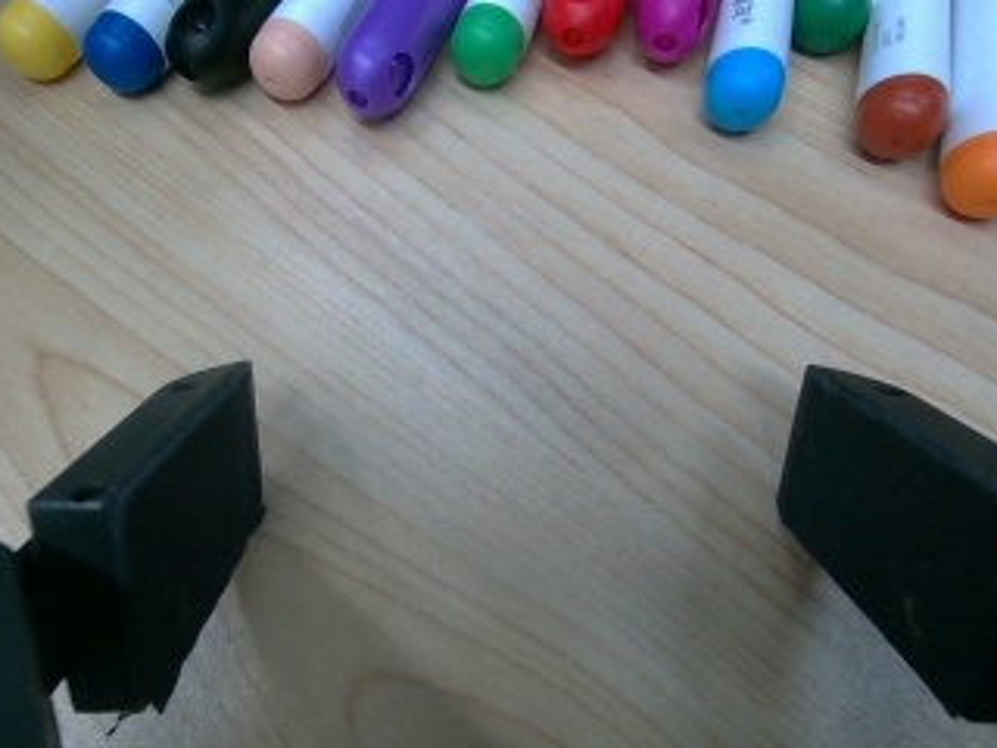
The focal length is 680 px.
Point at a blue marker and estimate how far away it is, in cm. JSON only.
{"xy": [749, 42], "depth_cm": 12.9}
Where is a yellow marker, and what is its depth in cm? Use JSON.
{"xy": [26, 38], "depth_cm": 13.7}
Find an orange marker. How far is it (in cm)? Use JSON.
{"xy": [992, 144], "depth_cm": 11.8}
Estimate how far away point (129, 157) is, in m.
0.14
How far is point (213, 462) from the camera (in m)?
0.08
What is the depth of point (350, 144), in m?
0.14
